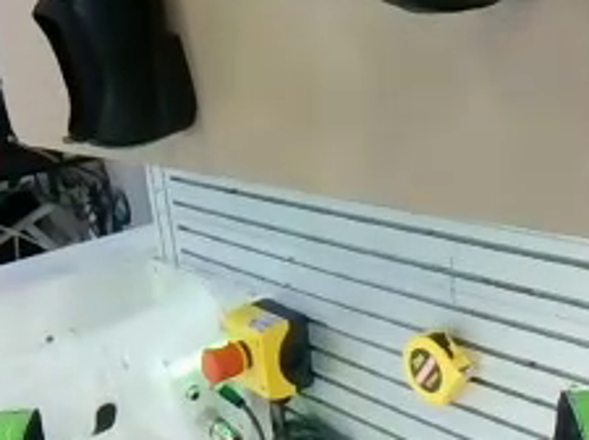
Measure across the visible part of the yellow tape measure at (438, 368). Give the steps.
Actual size: about 5.7 cm
Endpoints: (410, 340), (459, 388)
Apparent size = sqrt((459 - 410)^2 + (388 - 340)^2) = 69 px
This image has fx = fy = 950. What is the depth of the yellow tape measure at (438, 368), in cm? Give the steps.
Depth = focal length * actual size / apparent size = 950 * 5.7 / 69 = 78.5 cm
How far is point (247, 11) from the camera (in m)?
0.656
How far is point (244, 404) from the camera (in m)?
1.005
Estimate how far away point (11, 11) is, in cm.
103.5
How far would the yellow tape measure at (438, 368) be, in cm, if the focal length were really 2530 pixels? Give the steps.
Depth = focal length * actual size / apparent size = 2530 * 5.7 / 69 = 209.0 cm
